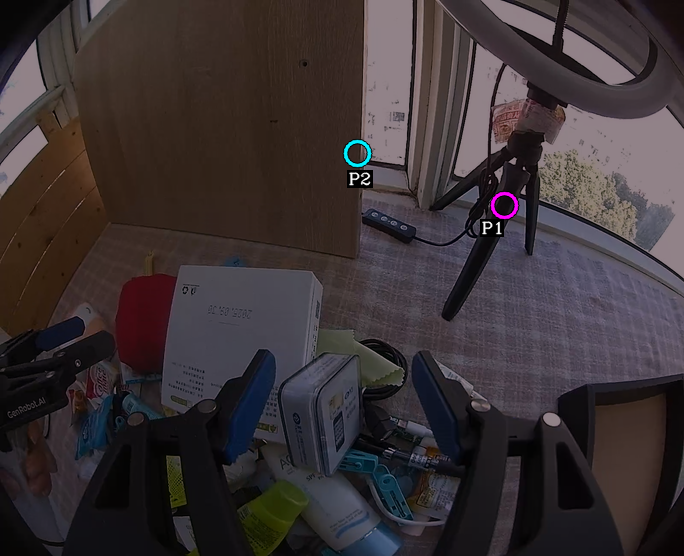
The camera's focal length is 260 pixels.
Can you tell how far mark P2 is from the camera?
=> roughly 8.3 in
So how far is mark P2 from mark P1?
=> roughly 5.4 in
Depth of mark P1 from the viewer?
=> roughly 7.4 in
